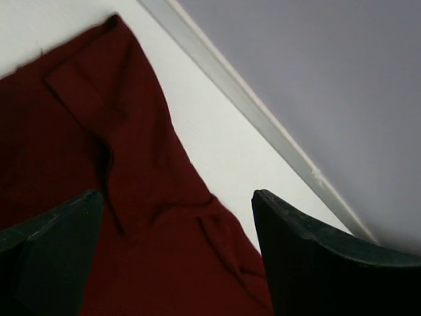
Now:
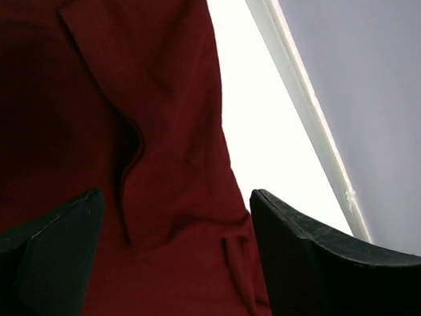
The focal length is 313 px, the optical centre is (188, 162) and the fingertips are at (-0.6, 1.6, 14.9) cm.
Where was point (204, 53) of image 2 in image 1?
[149, 86]
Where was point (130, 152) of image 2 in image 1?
[108, 161]
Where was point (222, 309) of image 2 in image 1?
[211, 278]
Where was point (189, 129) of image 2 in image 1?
[149, 138]
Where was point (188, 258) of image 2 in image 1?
[172, 237]
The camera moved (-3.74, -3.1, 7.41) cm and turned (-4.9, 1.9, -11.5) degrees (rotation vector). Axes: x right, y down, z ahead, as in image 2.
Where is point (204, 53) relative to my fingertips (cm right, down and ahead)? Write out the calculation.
Match in image 1: (149, 86)
Lens distortion: small
Corrected for the turn = (149, 86) rotated by (4.9, -1.9, 11.5) degrees = (157, 49)
Parallax in x = 157 - 204 = -47 px
Pixels from centre = 157 - 188 = -31 px
Depth = (focal length · move right - pixels from centre · move ahead) / parallax = (313 · (-3.74) - (-31) · 7.41) / (-47) = (-1170.62 - (-229.71)) / (-47) = -940.91 / (-47) = 20.0 cm
Right of the camera = (x - centre x) · depth / focal length = (204 - 188) · 20.0 / 313 = 1.0 cm
Down from the camera = (y - centre y) · depth / focal length = (53 - 162) · 20.0 / 313 = -7.0 cm
Offset = (right, down, depth) - fingertips = (1.0, -7.0, 20.0) - (-0.6, 1.6, 14.9) = (1.6, -8.6, 5.1) cm
Between the fingers? no
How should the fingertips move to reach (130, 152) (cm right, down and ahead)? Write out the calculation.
Match in image 1: (108, 161)
Lens distortion: small
Corrected for the turn = (108, 161) rotated by (4.9, -1.9, 11.5) degrees = (101, 117)
Parallax in y = 117 - 152 = -35 px
Pixels from centre = 117 - 162 = -45 px
Depth = (focal length · move down - pixels from centre · move ahead) / parallax = (313 · (-3.1) - (-45) · 7.41) / (-35) = (-970.3 - (-333.45)) / (-35) = -636.85 / (-35) = 18.2 cm
Right of the camera = (x - centre x) · depth / focal length = (130 - 188) · 18.2 / 313 = -3.4 cm
Down from the camera = (y - centre y) · depth / focal length = (152 - 162) · 18.2 / 313 = -0.6 cm
Offset = (right, down, depth) - fingertips = (-3.4, -0.6, 18.2) - (-0.6, 1.6, 14.9) = (-2.8, -2.2, 3.3) cm
Between the fingers? no
